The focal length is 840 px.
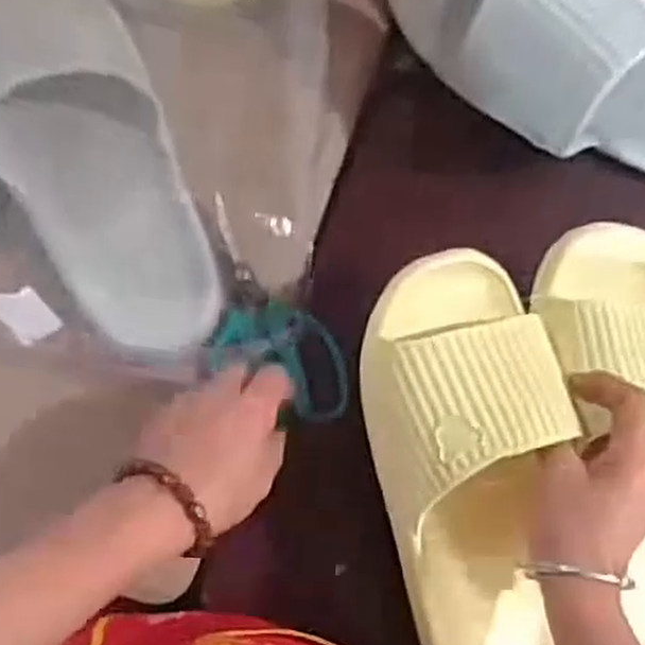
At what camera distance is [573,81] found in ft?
1.59

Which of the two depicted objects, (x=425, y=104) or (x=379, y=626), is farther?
(x=425, y=104)

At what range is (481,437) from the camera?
1.382ft

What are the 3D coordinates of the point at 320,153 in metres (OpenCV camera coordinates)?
(-0.001, -0.104, 0.562)

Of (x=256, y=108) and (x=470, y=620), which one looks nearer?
(x=470, y=620)

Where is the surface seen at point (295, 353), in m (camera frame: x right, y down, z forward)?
(-0.017, 0.021, 0.518)

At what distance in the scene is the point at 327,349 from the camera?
0.53m

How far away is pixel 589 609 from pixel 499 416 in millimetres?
106

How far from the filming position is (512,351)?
0.44 m

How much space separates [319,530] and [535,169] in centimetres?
28.3

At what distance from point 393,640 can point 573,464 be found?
0.17 m

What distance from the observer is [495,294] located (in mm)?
492

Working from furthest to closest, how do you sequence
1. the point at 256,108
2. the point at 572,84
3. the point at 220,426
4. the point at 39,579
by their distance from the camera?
the point at 256,108
the point at 572,84
the point at 220,426
the point at 39,579

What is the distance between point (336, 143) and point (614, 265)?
0.19m

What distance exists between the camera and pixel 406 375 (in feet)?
1.44

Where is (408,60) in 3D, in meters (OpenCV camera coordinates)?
(0.056, -0.164, 0.581)

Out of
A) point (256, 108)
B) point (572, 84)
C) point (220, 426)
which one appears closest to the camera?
point (220, 426)

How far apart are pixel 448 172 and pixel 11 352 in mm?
312

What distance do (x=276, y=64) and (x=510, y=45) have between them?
141mm

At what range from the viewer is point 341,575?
50.7cm

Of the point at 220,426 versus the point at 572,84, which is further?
the point at 572,84

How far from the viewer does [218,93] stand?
21.31 inches

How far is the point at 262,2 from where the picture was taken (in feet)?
1.73
